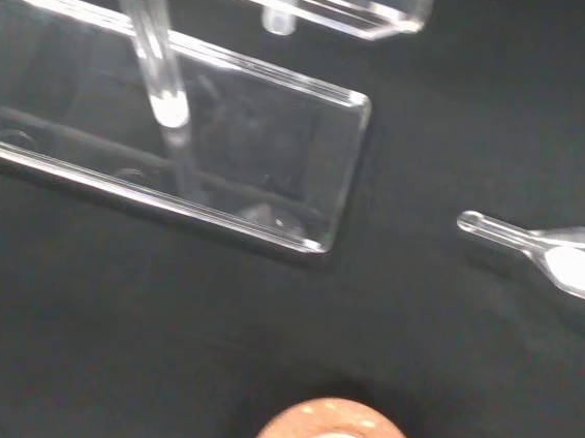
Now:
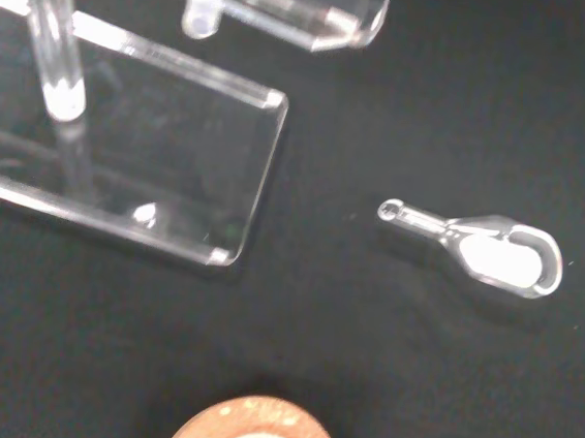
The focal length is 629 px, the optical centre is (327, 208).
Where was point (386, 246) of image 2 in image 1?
[466, 256]
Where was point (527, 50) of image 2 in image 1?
out of view
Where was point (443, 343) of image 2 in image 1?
[525, 356]
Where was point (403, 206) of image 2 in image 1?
[483, 217]
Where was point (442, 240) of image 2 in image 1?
[526, 251]
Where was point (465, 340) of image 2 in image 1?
[549, 354]
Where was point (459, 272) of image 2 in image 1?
[546, 283]
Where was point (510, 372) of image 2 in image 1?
out of view
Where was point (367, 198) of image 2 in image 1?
[447, 209]
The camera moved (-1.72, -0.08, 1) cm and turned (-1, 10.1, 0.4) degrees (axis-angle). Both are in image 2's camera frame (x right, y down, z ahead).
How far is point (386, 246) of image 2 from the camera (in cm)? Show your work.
Same point in image 1: (466, 256)
Lens distortion: small
Corrected for the turn = (466, 256) rotated by (1, -10.1, -0.4) degrees = (353, 243)
Disparity in x = 353 - 386 = -33 px
Pixels from centre = 353 - 327 = 26 px
Depth = (focal length × move right - pixels from centre × move ahead) / disparity = (629 × (-1.72) - 26 × 1) / (-33) = (-1081.88 - 26) / (-33) = -1107.88 / (-33) = 33.6 cm
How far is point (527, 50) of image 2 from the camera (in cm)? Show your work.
Same point in image 1: out of view, so can't triangulate
Estimated depth ≈ 40.4 cm
